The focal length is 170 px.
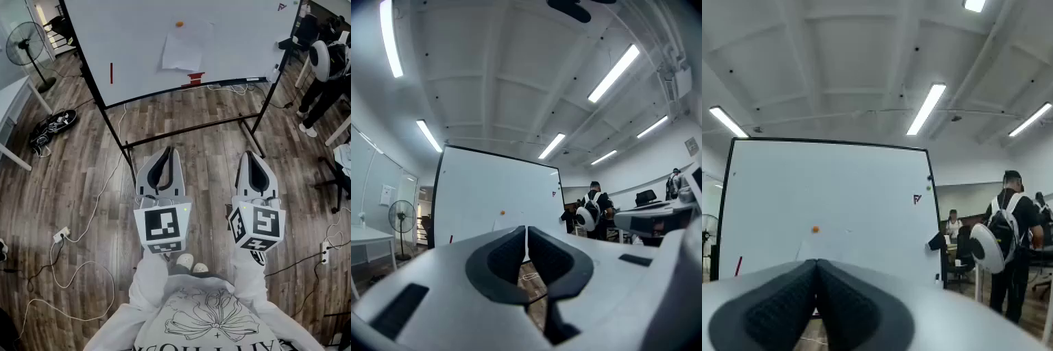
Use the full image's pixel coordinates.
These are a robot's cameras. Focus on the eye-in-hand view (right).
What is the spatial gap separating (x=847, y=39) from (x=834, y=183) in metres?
2.650

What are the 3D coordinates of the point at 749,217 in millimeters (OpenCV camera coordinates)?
(-593, 212, 626)

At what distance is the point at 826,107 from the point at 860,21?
2090 millimetres

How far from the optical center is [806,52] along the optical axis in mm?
2161

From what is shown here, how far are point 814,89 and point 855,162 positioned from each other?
9.108 feet

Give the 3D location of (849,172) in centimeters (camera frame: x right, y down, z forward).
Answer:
(-15.1, -1.9, 93.2)

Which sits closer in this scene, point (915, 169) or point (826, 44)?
point (915, 169)

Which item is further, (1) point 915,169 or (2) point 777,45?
(2) point 777,45

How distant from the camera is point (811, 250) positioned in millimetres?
715

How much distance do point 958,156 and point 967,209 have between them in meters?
1.516

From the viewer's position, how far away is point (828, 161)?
2.955 ft

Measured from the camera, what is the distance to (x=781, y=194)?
2.402 ft

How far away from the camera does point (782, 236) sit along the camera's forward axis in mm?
674

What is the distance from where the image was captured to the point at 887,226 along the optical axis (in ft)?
3.037

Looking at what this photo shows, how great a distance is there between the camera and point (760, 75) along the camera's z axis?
2323mm

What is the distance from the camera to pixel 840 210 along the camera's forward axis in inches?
33.04

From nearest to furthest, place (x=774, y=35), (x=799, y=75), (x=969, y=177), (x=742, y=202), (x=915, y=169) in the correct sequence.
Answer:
1. (x=742, y=202)
2. (x=915, y=169)
3. (x=774, y=35)
4. (x=799, y=75)
5. (x=969, y=177)
